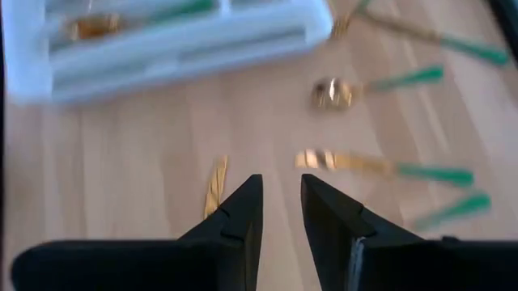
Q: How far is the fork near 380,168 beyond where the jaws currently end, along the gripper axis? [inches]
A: Roughly 8.2 in ahead of the tips.
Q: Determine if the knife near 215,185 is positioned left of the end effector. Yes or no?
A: Yes
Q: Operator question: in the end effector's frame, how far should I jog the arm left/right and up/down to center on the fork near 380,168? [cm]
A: It's 14.5 cm right and 9.1 cm down in the gripper's frame.
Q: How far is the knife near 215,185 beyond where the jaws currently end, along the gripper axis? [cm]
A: Something like 18.7 cm.
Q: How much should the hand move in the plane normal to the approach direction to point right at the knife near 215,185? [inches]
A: It's 2.5 in left and 4.1 in down.
